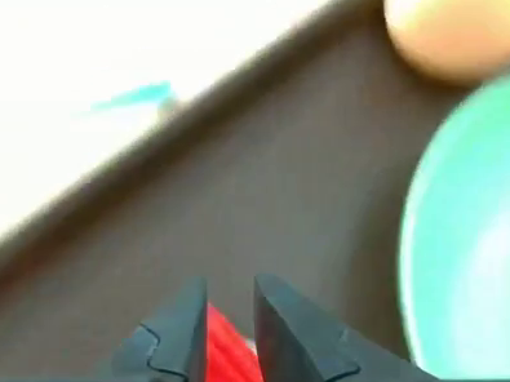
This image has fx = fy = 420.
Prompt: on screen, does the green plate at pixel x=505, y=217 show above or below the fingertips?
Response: Above.

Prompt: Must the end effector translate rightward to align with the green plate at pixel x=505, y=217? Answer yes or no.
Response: Yes.

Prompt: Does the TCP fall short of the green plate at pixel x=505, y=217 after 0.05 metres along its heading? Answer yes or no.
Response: Yes.

